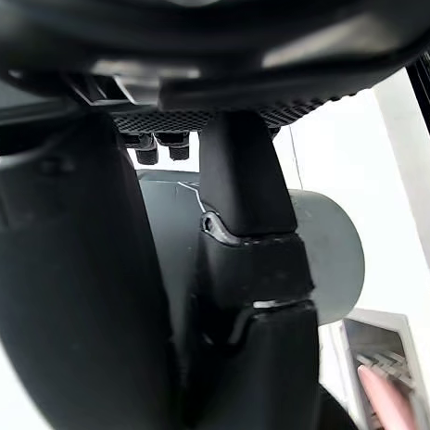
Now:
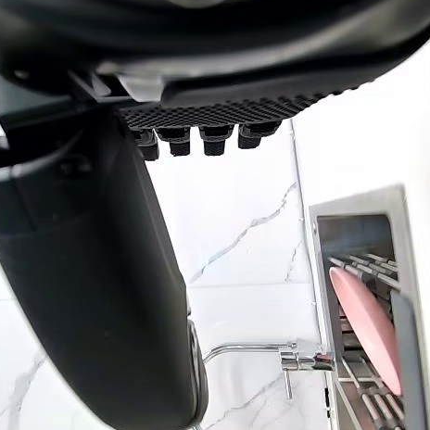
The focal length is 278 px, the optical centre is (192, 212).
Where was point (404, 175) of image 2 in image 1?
[406, 309]
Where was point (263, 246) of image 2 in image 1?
hidden
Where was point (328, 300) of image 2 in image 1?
[360, 396]
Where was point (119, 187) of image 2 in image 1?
on the gripper
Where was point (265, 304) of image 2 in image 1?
hidden
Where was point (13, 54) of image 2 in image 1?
on the gripper
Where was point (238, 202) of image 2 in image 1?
hidden
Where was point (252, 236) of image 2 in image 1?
hidden
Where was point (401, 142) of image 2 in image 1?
[401, 286]
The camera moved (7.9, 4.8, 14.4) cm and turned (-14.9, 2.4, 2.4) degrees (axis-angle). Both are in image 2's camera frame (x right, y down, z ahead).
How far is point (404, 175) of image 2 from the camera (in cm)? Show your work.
In image 1: (406, 309)
Lens distortion: small
With the camera's turn undone = (406, 309) rotated by (14.9, -2.4, -2.4) degrees = (380, 223)
Shift in y = 223 - 175 = 48 px
Pixels from centre = 223 - 212 = 11 px
Depth = (focal length · move down - pixels from centre · move ahead) / shift = (278 · 4.8 - 11 · 14.4) / 48 = (1334.4 - 158.4) / 48 = 1176 / 48 = 24.5 cm
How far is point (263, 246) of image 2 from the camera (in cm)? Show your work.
In image 1: hidden, so can't triangulate
Depth ≈ 69.3 cm
